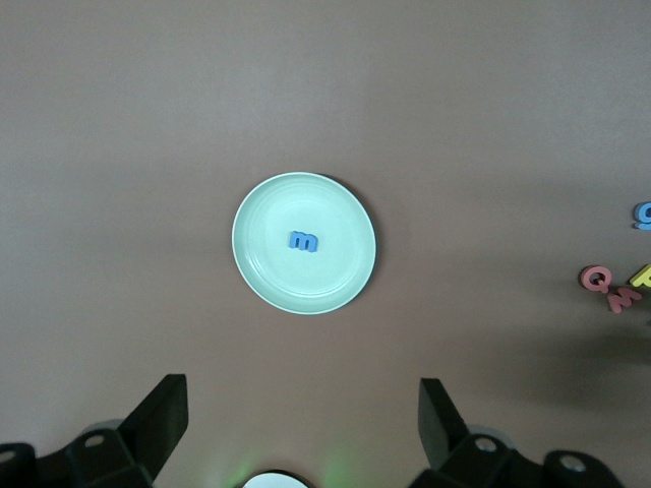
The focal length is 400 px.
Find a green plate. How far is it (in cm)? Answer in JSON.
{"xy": [259, 269], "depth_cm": 57.2}
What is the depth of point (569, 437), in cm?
56.7
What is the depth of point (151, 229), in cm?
59.7
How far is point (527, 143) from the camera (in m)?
0.472
